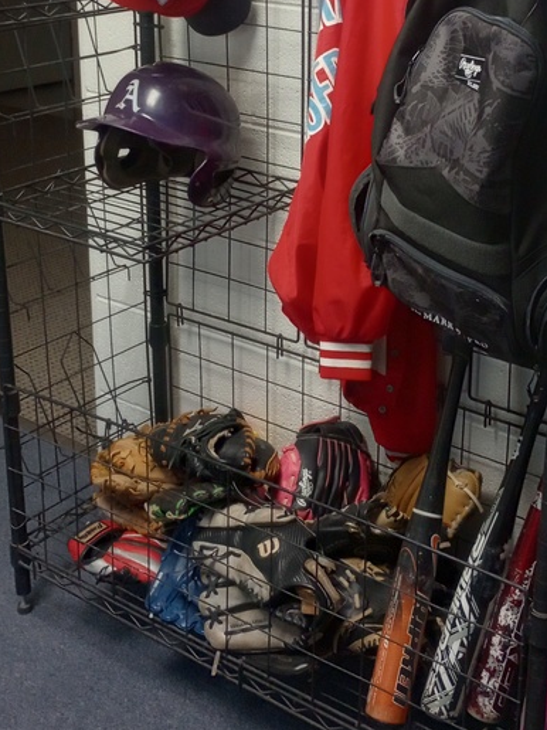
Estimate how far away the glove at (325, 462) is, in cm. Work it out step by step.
Edges: (318, 421), (318, 517)
True size ≈ 15.1 cm
Size in pixels = 517 - 421 = 96 px
Focal length ≈ 1170 px
Depth = focal length · true size / size in pixels = 1170 · 15.1 / 96 = 184.0 cm
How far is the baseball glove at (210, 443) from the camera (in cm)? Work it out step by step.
Edges: (147, 437), (275, 452)
True size ≈ 20.9 cm
Size in pixels = √((275 - 147)² + (452 - 437)²) = 129 px
Depth = focal length · true size / size in pixels = 1170 · 20.9 / 129 = 189.6 cm
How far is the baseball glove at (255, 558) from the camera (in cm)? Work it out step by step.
Edges: (201, 518), (339, 603)
True size ≈ 24.8 cm
Size in pixels = √((339 - 201)² + (603 - 518)²) = 162 px
Depth = focal length · true size / size in pixels = 1170 · 24.8 / 162 = 179.1 cm
